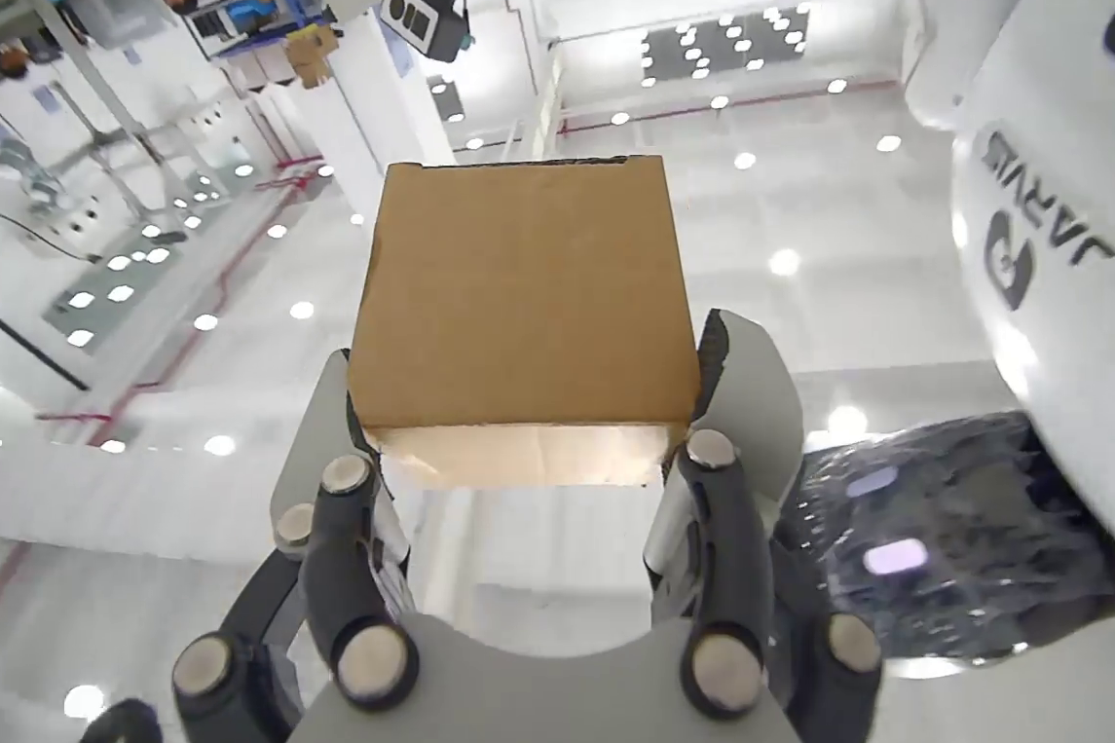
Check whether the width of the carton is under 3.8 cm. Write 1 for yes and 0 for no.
0
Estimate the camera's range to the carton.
11.1 cm
